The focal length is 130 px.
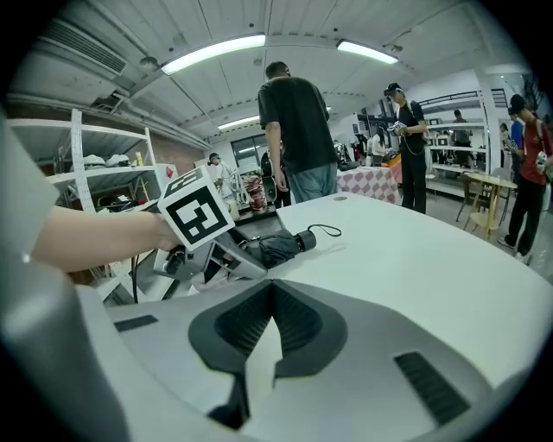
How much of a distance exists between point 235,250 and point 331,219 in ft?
0.969

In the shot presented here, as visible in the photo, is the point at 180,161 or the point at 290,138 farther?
the point at 180,161

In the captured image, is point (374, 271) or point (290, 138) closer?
point (374, 271)

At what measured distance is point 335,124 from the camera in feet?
13.990

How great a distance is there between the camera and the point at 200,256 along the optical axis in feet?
0.478

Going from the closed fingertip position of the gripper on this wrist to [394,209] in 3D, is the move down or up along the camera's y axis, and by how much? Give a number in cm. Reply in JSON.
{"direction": "up", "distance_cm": 7.8}

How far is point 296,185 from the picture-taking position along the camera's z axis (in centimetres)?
84.1

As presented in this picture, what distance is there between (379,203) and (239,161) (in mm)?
4659

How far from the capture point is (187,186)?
0.378 feet

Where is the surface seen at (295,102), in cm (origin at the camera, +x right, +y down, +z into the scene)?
(11.8, -67.8, 61.4)

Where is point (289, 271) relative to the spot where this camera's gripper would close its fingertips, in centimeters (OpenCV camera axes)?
(3.1, 4.3, 11.6)

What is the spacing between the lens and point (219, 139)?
4029mm

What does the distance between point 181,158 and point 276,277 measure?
13.644ft

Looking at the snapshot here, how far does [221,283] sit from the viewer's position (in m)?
0.194

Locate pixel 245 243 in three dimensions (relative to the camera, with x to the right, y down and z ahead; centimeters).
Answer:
(-5.5, 4.8, 23.3)

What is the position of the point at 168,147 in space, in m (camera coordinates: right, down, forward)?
(-2.648, -1.750, 2.461)

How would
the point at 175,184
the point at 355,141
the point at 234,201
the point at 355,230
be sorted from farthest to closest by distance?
the point at 355,141, the point at 234,201, the point at 355,230, the point at 175,184

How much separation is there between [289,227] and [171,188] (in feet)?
1.036

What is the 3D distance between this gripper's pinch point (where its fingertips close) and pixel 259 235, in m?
0.263

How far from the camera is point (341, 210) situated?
41.1 cm

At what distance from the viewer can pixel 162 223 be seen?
0.148 metres

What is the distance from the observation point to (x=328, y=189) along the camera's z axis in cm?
83.4

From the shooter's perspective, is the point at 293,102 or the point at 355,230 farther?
the point at 293,102

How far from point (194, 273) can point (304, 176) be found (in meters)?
0.768

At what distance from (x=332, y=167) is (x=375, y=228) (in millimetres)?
632

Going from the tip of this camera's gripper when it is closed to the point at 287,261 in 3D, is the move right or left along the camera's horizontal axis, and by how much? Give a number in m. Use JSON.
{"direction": "right", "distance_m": 0.029}

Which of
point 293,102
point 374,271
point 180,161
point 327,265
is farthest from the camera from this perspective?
point 180,161
